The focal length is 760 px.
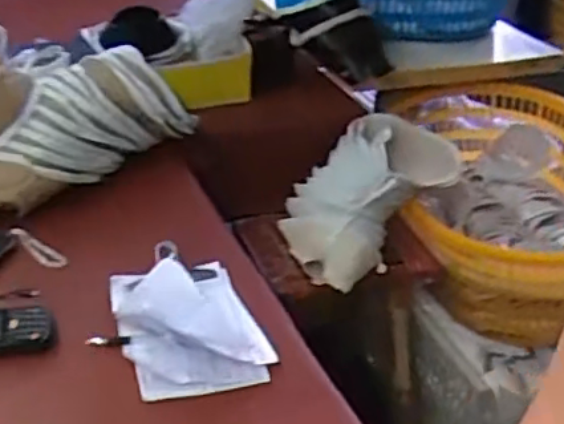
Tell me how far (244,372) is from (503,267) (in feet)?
2.10

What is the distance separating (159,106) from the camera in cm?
121.0

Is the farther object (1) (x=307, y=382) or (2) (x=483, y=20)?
(2) (x=483, y=20)

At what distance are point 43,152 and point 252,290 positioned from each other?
37.2 cm

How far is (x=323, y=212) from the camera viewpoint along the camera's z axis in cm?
129.9

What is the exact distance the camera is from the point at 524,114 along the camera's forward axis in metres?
1.62

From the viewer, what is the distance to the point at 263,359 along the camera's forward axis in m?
0.87

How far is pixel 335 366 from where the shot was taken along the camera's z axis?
158.6 cm

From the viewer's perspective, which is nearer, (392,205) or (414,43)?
(392,205)

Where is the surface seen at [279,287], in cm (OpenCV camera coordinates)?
(-0.5, 12.8, 129.1)

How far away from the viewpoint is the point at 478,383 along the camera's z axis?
4.523 ft

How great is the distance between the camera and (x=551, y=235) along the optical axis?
4.988 ft

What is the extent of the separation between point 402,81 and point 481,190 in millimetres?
281

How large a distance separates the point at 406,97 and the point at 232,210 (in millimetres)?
448

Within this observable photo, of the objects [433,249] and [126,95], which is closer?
[126,95]

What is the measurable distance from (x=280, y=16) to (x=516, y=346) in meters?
0.77

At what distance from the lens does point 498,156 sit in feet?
5.45

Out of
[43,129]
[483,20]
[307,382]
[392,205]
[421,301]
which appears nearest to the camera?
[307,382]

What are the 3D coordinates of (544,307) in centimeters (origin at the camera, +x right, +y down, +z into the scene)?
(47.6, 17.4, 143.7)

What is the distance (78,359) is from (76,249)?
19.7cm

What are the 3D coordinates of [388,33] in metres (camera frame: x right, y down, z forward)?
(0.212, -0.358, 1.553)

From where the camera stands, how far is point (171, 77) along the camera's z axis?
1.36 meters

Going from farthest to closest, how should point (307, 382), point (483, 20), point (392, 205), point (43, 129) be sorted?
point (483, 20), point (392, 205), point (43, 129), point (307, 382)
